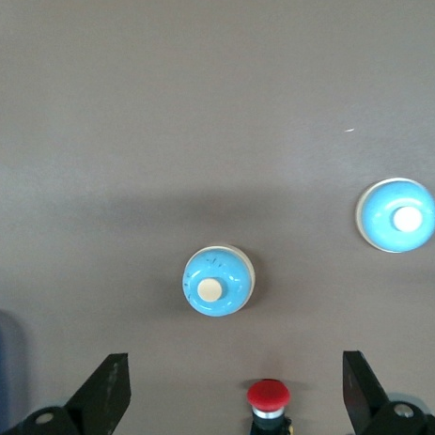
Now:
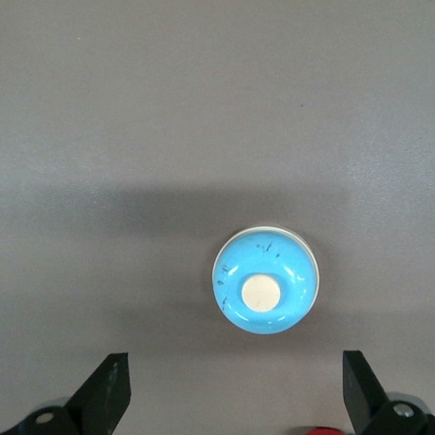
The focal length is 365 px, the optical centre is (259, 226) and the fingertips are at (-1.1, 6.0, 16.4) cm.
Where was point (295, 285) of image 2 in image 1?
[233, 283]
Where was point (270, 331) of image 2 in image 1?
[219, 313]
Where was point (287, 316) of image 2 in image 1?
[230, 303]
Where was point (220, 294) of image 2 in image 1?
[186, 291]
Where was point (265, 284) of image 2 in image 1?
[212, 284]
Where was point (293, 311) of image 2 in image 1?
[234, 300]
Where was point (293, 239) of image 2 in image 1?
[232, 253]
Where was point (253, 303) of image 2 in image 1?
[205, 297]
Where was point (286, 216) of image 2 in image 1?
[230, 237]
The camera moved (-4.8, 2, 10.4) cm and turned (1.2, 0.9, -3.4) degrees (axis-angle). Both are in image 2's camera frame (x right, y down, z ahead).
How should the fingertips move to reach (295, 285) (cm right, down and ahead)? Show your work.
In image 1: (233, 283)
Lens distortion: small
With the camera's turn undone = (233, 283) rotated by (-1.2, -0.9, 3.4) degrees = (224, 289)
Shift in x = 224 - 295 = -71 px
Pixels from centre = 224 - 259 = -35 px
Depth = (focal length * move right - pixels from centre * move ahead) / shift = (365 * (-4.8) - (-35) * 10.4) / (-71) = (-1752 - (-364)) / (-71) = -1388 / (-71) = 19.5 cm
Right of the camera = (x - centre x) * depth / focal length = (295 - 259) * 19.5 / 365 = 1.9 cm
Down from the camera = (y - centre y) * depth / focal length = (285 - 226) * 19.5 / 365 = 3.2 cm
Offset = (right, down, depth) - fingertips = (1.9, 3.2, 19.5) - (-1.1, 6.0, 16.4) = (3.0, -2.8, 3.1) cm
If I closed now, would that point be between the fingertips? no
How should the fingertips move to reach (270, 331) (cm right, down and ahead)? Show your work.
In image 1: (219, 313)
Lens distortion: small
With the camera's turn undone = (219, 313) rotated by (-1.2, -0.9, 3.4) degrees = (208, 319)
Shift in x = 208 - 270 = -62 px
Pixels from centre = 208 - 259 = -51 px
Depth = (focal length * move right - pixels from centre * move ahead) / shift = (365 * (-4.8) - (-51) * 10.4) / (-62) = (-1752 - (-530.4)) / (-62) = -1221.6 / (-62) = 19.7 cm
Right of the camera = (x - centre x) * depth / focal length = (270 - 259) * 19.7 / 365 = 0.6 cm
Down from the camera = (y - centre y) * depth / focal length = (331 - 226) * 19.7 / 365 = 5.7 cm
Offset = (right, down, depth) - fingertips = (0.6, 5.7, 19.7) - (-1.1, 6.0, 16.4) = (1.7, -0.3, 3.3) cm
If I closed now, would that point be between the fingertips? no
